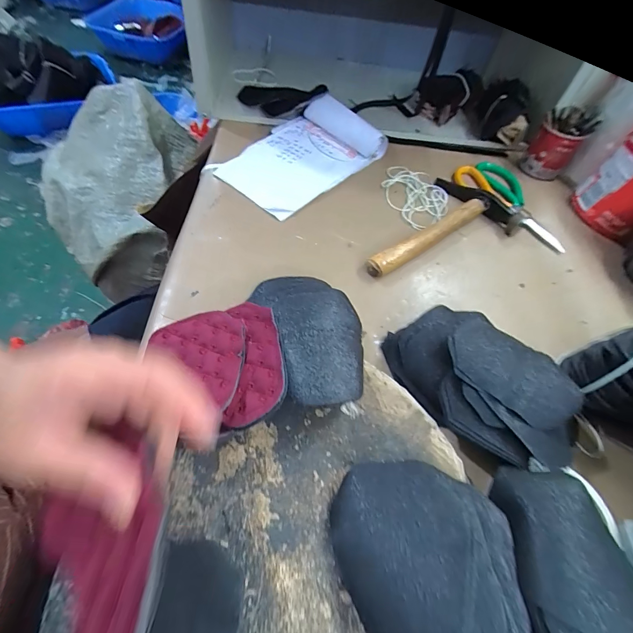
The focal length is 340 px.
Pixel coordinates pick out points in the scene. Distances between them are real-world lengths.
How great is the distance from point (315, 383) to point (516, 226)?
14.18 inches

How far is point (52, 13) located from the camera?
5.091 ft

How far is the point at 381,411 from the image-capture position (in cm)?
29.0

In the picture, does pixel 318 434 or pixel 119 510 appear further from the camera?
pixel 318 434

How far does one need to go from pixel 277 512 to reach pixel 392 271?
269 mm

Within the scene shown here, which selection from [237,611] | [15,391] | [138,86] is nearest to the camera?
[15,391]

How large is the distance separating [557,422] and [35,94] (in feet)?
5.775

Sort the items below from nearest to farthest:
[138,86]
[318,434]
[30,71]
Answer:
[318,434], [138,86], [30,71]

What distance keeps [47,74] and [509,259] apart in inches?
62.95

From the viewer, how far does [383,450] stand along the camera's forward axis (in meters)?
0.272

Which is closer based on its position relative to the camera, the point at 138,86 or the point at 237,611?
the point at 237,611

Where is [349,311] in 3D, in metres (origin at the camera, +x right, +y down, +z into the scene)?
(0.030, -0.004, 0.312)

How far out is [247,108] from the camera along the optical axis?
20.94 inches

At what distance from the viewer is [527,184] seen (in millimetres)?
521

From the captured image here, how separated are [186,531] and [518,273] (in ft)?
1.399

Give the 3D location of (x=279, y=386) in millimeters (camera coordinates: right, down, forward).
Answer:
(-28, 53, 256)

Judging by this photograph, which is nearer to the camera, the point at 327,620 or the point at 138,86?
the point at 327,620

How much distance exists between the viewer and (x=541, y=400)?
10.42 inches

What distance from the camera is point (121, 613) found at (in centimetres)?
14.1

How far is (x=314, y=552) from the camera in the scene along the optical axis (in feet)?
0.751

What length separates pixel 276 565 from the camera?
0.223m

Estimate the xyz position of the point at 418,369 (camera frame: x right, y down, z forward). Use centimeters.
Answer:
(9.1, 4.8, 30.2)

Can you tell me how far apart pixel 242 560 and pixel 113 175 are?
833mm
